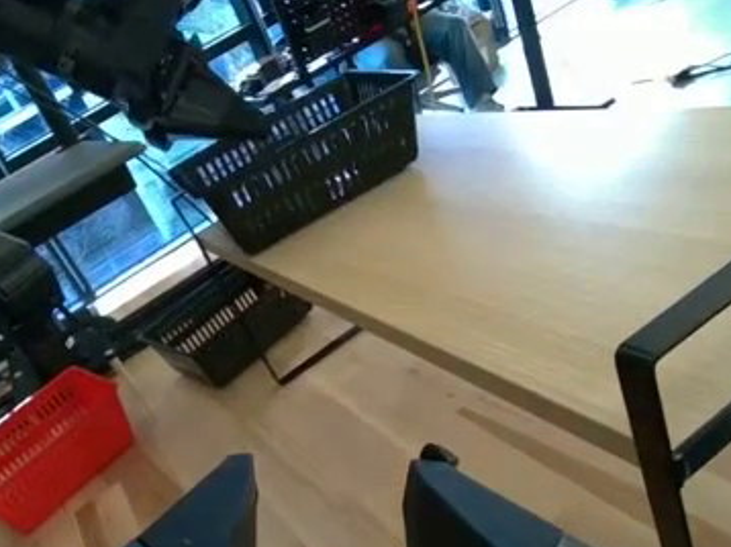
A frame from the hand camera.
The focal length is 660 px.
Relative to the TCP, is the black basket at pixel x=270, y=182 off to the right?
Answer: No.
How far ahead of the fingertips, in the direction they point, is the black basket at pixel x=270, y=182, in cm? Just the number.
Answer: 33.8
